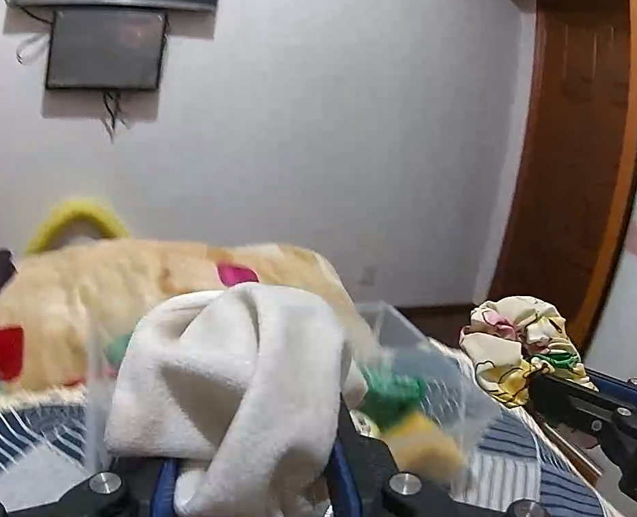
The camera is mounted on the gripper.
Question: is the beige blanket @ (154, 281) nearer to camera compared to pixel (435, 431)
Yes or no?
Answer: No.

Question: is the wooden door @ (572, 151) nearer to camera compared to the white drawstring pouch @ (237, 390)
Yes or no?
Answer: No.

Question: is pixel (174, 487) nearer to camera compared to pixel (447, 55)
Yes or no?
Answer: Yes.

Question: is pixel (380, 27) nearer to camera compared to pixel (148, 169)
Yes or no?
Answer: No.

Question: From the camera, how far is pixel (350, 27), in metres?
Answer: 1.55

Question: what is distance of pixel (221, 210) to the camera
Give it in metres.
Answer: 1.57

